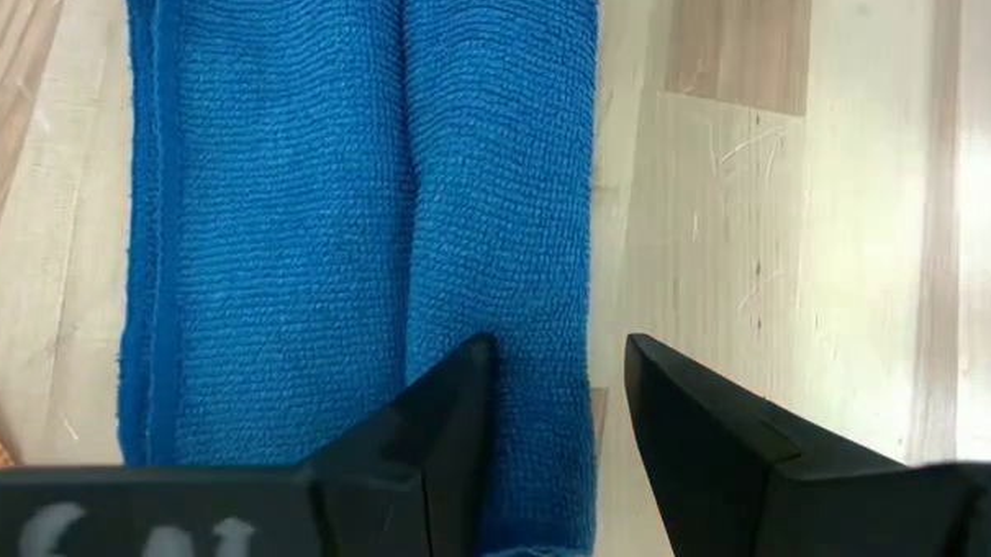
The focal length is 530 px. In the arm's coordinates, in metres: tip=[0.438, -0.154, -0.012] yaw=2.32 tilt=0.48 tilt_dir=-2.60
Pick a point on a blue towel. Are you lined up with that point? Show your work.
Blue towel: pixel (533, 295)
Going straight down, the gripper lands at: (553, 360)
Error right in the image ≈ -0.006 m
Error up in the image ≈ 0.013 m
Image right, in the arm's axes = (cos(yaw), sin(yaw)) = (cos(2.32), sin(2.32)) = (-0.681, 0.732)
Image up, in the arm's axes = (-sin(yaw), cos(yaw)) = (-0.732, -0.681)
Move = error right * image right + error up * image up = -0.006 * (-0.681, 0.732) + 0.013 * (-0.732, -0.681) = (-0.005, -0.013) m
Target = tip + move = (0.438, -0.154) + (-0.005, -0.013) = (0.433, -0.167) m
Distance to move = sqrt((-0.005)^2 + (-0.013)^2) = 0.014 m
Lined up (within 0.02 m)? 0.014 < 0.02, so yes
